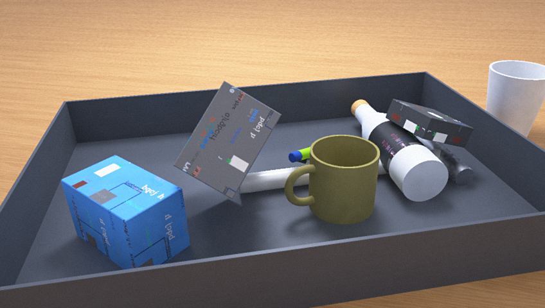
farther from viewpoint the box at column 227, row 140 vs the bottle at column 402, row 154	The bottle
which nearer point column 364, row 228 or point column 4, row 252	Point column 4, row 252
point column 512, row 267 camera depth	44.0 centimetres
